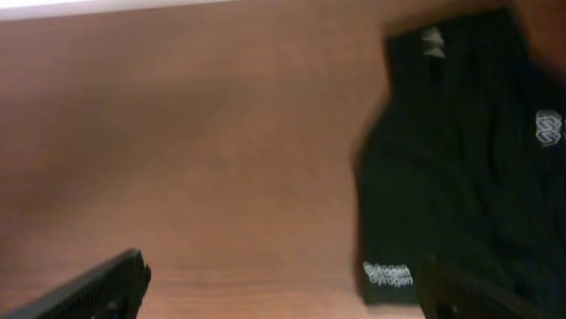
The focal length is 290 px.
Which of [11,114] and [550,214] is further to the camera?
[11,114]

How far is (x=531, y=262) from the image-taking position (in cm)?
30.8

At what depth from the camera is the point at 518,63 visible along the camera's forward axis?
0.371 m

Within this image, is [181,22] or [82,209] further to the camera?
[181,22]

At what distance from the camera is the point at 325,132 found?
0.362 meters

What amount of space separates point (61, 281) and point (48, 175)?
13.2cm

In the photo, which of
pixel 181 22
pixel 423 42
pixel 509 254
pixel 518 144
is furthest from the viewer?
pixel 181 22

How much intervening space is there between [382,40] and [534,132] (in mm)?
213

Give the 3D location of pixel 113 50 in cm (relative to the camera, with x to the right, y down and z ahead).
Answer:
(-24.2, -15.5, 41.2)

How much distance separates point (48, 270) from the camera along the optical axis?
1.084ft

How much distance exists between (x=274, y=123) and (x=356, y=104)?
108mm

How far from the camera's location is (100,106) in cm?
38.7

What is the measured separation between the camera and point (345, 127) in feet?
1.190

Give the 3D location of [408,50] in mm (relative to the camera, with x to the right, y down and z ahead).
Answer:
(167, -144, 386)

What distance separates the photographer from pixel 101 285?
0.072 meters

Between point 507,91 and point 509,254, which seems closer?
point 509,254

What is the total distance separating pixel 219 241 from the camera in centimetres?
33.1

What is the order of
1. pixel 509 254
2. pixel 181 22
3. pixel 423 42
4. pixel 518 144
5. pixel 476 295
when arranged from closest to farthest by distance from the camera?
pixel 476 295 < pixel 509 254 < pixel 518 144 < pixel 423 42 < pixel 181 22

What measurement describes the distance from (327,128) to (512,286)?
0.258 meters

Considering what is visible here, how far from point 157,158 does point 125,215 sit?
0.078 meters

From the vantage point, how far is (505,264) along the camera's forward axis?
309 mm

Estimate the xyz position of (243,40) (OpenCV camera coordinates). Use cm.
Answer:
(-5.5, -16.7, 40.6)

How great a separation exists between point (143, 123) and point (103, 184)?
90 mm
